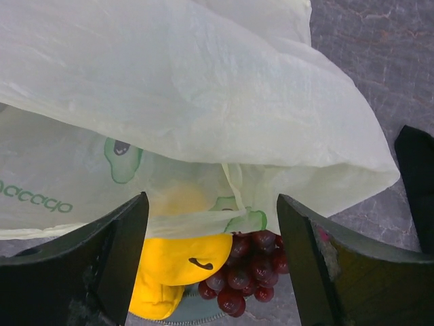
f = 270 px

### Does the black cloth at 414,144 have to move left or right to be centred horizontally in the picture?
left

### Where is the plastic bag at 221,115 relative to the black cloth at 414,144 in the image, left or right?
left

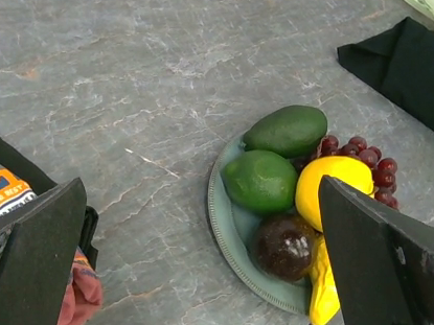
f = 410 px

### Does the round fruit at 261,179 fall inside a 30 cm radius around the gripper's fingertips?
yes

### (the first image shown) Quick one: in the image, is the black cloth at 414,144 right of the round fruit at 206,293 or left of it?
right

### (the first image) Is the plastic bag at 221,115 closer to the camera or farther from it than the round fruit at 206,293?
closer

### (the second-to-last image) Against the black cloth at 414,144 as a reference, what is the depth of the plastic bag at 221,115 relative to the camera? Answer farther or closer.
closer

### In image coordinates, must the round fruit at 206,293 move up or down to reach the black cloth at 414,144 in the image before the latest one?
up

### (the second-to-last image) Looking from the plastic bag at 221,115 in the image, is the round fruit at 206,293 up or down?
down

